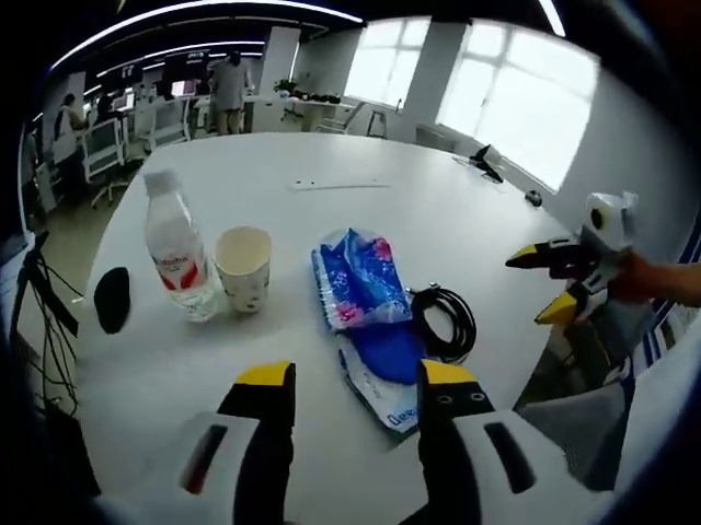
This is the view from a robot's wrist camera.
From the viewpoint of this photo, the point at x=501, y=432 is 51 mm away.
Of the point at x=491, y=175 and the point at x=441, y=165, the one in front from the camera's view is the point at x=441, y=165.
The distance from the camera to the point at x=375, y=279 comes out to 295 mm.
